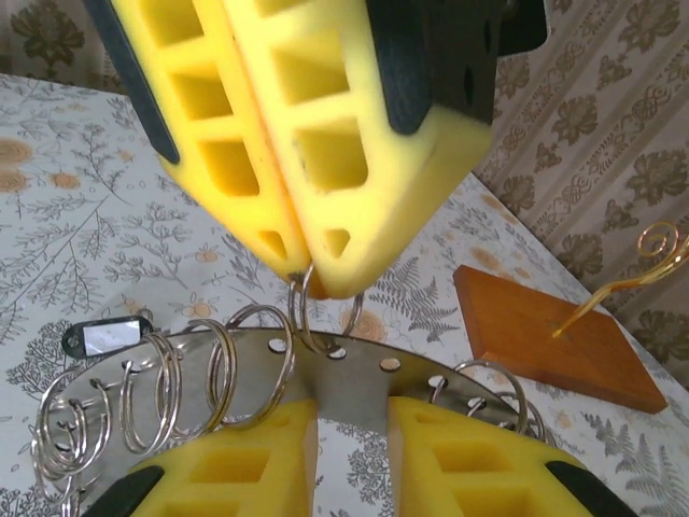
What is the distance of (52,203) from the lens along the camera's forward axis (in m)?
0.322

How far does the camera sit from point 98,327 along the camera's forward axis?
9.83 inches

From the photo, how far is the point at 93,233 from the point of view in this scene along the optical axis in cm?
31.6

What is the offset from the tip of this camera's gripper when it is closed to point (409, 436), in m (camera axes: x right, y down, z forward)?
(0.009, -0.005, -0.022)

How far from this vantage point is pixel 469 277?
1.452 ft

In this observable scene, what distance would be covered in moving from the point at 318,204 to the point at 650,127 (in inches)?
24.26

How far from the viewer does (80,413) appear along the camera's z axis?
0.351 feet

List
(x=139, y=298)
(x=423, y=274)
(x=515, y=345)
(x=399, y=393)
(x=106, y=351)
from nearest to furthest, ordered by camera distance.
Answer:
1. (x=399, y=393)
2. (x=106, y=351)
3. (x=139, y=298)
4. (x=515, y=345)
5. (x=423, y=274)

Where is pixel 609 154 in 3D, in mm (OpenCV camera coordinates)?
(353, -139, 560)

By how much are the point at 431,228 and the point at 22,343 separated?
41.9 cm

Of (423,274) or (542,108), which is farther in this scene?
(542,108)

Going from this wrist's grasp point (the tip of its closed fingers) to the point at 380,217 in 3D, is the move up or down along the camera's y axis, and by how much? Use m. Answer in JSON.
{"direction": "up", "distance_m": 0.041}

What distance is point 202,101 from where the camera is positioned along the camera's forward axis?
2.60 inches

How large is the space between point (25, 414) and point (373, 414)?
0.212 m

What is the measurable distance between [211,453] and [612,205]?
0.627 m

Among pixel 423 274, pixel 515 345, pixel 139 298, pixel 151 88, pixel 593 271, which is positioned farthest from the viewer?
pixel 593 271

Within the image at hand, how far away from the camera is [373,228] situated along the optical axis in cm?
6.1

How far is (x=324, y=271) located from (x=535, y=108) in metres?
0.695

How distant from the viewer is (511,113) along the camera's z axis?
2.256 feet

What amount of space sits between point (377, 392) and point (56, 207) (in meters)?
0.331

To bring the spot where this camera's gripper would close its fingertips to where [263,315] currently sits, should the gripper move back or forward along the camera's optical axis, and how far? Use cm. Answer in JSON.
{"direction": "forward", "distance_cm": 22.4}

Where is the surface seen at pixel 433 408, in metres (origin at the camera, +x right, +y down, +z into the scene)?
(0.017, 0.030, 0.082)

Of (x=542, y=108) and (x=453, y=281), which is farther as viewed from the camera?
(x=542, y=108)

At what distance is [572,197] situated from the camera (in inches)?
23.78

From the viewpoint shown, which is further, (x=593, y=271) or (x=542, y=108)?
(x=542, y=108)

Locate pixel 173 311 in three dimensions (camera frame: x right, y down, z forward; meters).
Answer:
(-0.121, 0.037, 0.293)

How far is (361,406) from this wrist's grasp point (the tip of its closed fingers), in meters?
0.003
